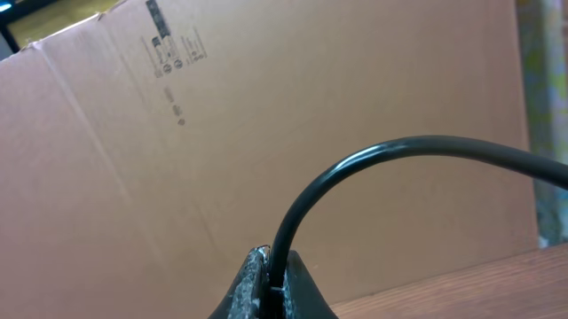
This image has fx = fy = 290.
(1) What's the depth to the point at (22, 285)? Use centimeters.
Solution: 70.6 centimeters or so.
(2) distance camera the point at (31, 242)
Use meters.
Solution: I'd estimate 0.671 meters.
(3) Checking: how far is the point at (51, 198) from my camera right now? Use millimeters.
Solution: Around 637 millimeters.
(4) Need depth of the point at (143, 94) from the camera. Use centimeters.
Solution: It's 55.8 centimeters away.
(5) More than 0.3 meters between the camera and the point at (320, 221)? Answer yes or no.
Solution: yes
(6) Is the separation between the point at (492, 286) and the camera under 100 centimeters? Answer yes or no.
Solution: yes
